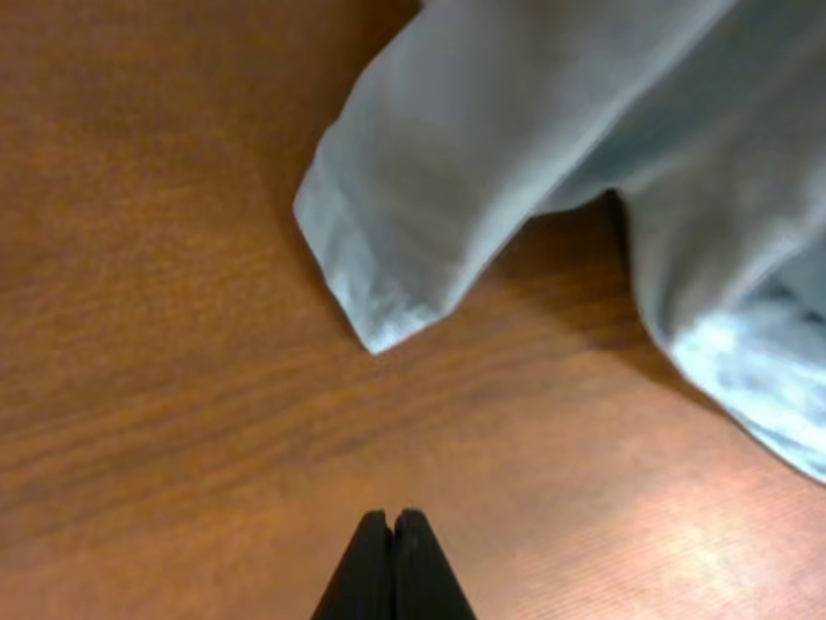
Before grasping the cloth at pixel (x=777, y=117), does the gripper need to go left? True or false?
False.
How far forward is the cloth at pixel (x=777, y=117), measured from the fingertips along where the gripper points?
Approximately 6.9 centimeters.
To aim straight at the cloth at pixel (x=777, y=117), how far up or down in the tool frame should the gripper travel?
Up by 5.7 centimeters.
